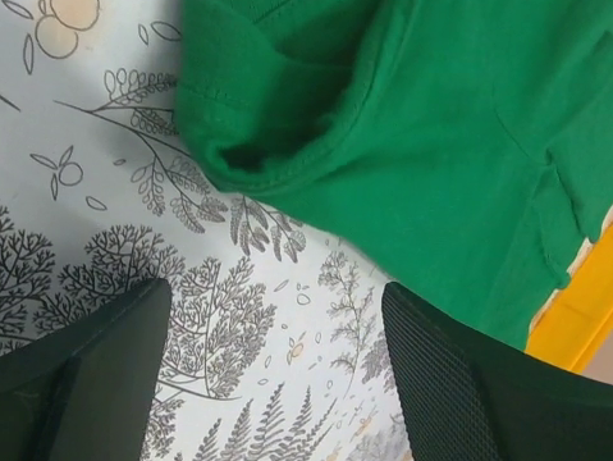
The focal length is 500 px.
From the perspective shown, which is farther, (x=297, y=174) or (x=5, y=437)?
(x=297, y=174)

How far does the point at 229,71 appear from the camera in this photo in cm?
11.7

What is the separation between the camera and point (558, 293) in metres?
0.712

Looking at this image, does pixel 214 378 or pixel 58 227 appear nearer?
pixel 58 227

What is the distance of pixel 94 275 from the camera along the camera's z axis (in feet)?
0.425

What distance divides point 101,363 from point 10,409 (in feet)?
0.106

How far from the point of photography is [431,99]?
0.185 meters

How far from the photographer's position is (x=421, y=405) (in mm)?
108

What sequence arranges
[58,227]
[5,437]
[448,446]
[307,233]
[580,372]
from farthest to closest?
[580,372], [307,233], [58,227], [448,446], [5,437]

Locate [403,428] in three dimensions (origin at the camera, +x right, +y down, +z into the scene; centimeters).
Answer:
(8.7, 17.7, 45.2)

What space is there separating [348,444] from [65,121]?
320mm

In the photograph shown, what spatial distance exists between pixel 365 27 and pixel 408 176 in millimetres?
70

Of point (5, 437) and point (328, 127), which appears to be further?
point (328, 127)

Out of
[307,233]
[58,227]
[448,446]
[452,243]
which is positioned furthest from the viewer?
[452,243]

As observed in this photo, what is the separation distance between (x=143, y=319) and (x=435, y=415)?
71 millimetres

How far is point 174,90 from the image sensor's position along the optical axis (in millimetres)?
121

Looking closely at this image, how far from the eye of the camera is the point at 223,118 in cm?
12.3

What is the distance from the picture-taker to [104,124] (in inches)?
4.40

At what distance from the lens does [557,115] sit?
0.286m

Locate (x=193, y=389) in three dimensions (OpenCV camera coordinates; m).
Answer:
(-0.043, 0.060, 0.188)

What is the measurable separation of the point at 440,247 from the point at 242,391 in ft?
0.425

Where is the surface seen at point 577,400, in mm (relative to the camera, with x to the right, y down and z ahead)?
(35, 22, 66)

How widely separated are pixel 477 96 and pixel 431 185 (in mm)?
41
